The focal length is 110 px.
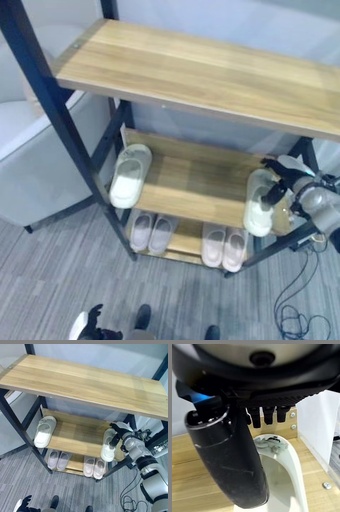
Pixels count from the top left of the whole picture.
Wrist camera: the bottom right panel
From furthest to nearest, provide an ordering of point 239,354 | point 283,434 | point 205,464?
point 283,434
point 205,464
point 239,354

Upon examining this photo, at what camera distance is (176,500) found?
247 millimetres

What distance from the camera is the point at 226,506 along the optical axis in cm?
20.6

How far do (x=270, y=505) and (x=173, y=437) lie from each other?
0.935 ft

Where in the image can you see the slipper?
(281, 474)

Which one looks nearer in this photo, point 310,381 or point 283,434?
point 310,381

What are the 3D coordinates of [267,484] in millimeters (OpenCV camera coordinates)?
(10, 51, 94)

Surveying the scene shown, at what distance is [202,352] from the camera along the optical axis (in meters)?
0.044

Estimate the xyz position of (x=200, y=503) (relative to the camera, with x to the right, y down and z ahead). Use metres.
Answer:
(-0.120, 0.161, 0.226)

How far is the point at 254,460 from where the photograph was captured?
7.4cm

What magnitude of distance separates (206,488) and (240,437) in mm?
261

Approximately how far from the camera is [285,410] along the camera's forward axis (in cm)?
11.8

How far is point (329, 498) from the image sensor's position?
0.163m

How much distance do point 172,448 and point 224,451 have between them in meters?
0.318

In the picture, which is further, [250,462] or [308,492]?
[308,492]

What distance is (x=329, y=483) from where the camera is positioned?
18.2 cm

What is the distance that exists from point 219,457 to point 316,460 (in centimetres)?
23.8

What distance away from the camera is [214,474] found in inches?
2.63
